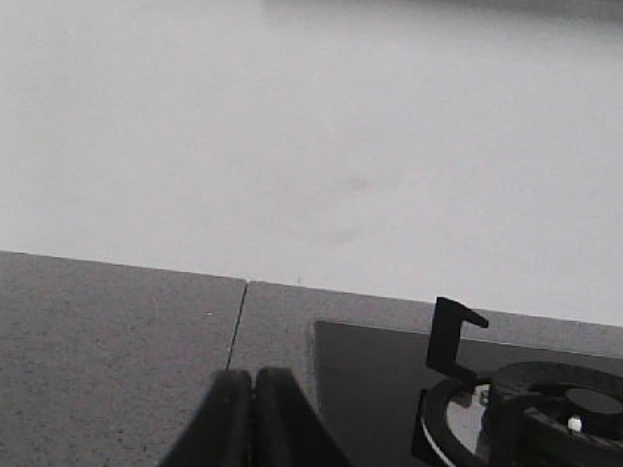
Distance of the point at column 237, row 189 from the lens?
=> 26.0 inches
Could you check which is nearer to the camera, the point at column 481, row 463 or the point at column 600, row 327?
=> the point at column 481, row 463
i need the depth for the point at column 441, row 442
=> 15.7 inches
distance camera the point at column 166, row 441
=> 15.2 inches
